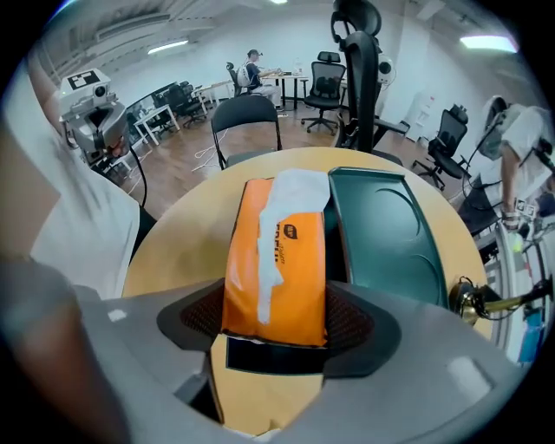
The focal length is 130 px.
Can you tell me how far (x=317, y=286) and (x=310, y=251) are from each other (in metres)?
0.02

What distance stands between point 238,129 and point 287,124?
93.6 cm

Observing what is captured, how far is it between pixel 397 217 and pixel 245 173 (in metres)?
0.31

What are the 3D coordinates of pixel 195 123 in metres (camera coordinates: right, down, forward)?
(-2.234, -2.616, 2.739)

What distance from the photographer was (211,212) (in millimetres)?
252

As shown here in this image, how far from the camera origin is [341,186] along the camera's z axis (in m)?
0.17

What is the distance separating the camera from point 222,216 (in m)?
0.25

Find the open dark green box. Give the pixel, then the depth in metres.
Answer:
[386, 226], 0.137 metres

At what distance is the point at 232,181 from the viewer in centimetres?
29.3

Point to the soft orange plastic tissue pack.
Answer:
[279,246]

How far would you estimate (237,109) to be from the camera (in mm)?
701

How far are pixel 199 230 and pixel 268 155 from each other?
10.03 inches

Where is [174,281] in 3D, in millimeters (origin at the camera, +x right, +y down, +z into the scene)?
(-183, 111, 184)

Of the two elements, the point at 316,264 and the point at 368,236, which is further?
the point at 368,236

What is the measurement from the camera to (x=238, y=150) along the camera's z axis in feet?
5.76

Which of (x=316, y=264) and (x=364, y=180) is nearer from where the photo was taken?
(x=316, y=264)

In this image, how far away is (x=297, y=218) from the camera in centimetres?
8.7

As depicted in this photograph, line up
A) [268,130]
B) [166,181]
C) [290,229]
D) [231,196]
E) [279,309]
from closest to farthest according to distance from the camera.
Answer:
[279,309], [290,229], [231,196], [166,181], [268,130]

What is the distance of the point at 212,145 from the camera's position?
1914 millimetres
